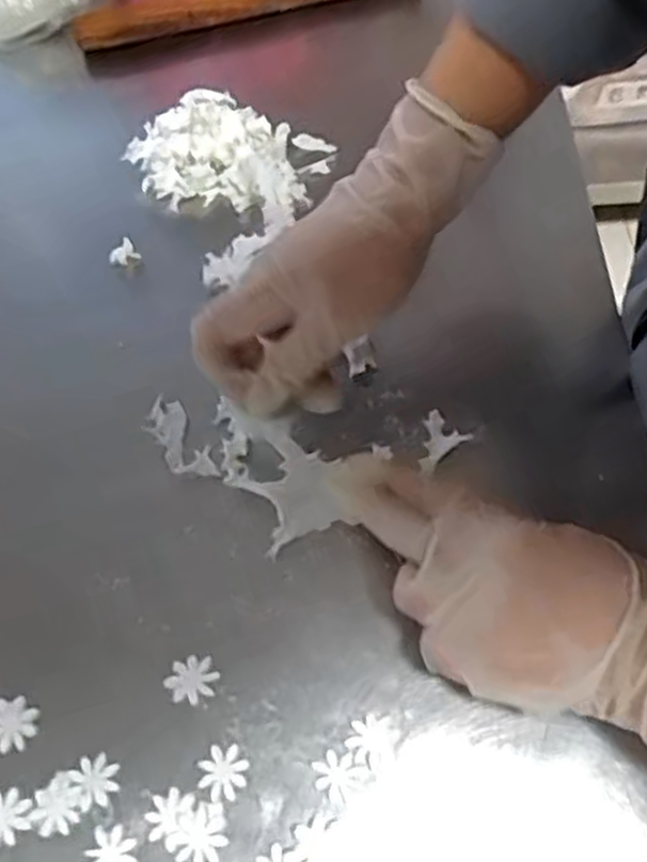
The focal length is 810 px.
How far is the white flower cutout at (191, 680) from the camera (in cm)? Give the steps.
Edges: (162, 681), (218, 681)
Real span: about 2.4 cm
Span in the image = 218 - 162 = 56 px
Distance from the camera = focal length * real span / span in the image = 810 * 2.4 / 56 = 34.7 cm
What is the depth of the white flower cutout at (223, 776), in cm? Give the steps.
Edges: (231, 744), (230, 802)
Real span: about 2.4 cm
Span in the image = sqrt((231 - 230)^2 + (802 - 744)^2) = 58 px
Distance from the camera = focal length * real span / span in the image = 810 * 2.4 / 58 = 33.5 cm
